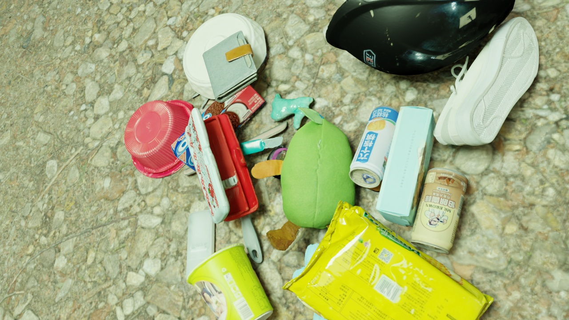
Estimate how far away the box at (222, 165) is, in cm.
71.6
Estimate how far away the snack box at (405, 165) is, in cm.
63.3
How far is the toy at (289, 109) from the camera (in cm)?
78.6
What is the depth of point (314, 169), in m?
0.63
